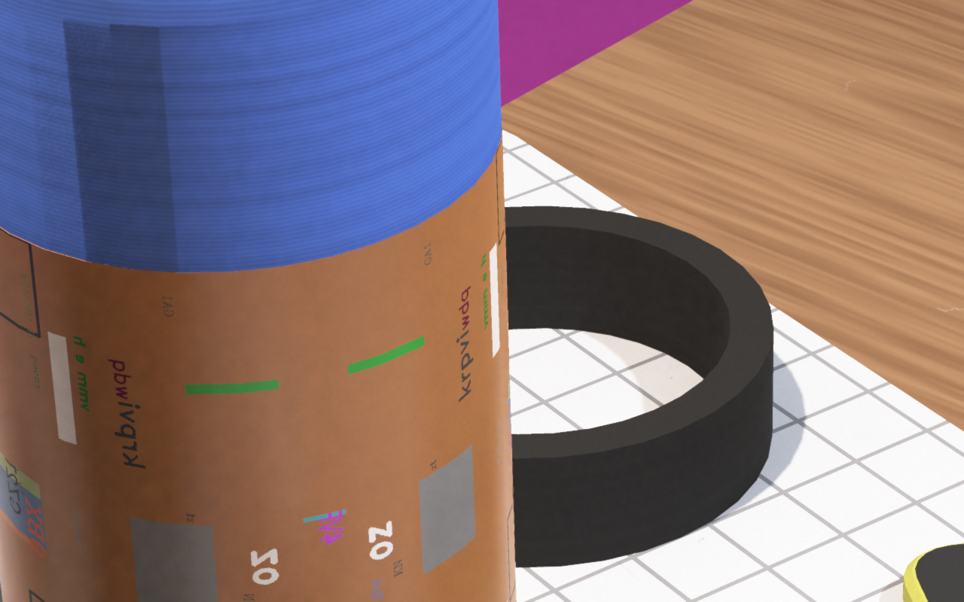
Query: Distance of the surface at x=66, y=432 from camera < 0.4 metres? (Y/N)
Result: N
Query: The surface at x=414, y=114 or the surface at x=657, y=237, which one's closer?
Result: the surface at x=414, y=114
Query: Determine whether the surface at x=327, y=390 is located at a distance greater than 0.99 metres from the camera. (Y/N)
Result: N
Query: How much distance lies between the surface at x=342, y=89 and the surface at x=327, y=390, point to point?
Result: 0.044 metres
Query: Estimate the camera's range to the surface at x=396, y=22.
Result: 0.476 metres
Query: How far from the camera would you say the surface at x=342, y=89 is?
Result: 0.476 metres
Query: Judge whether the surface at x=420, y=244 lies more than 0.31 metres away from the camera. (Y/N)
Result: Y
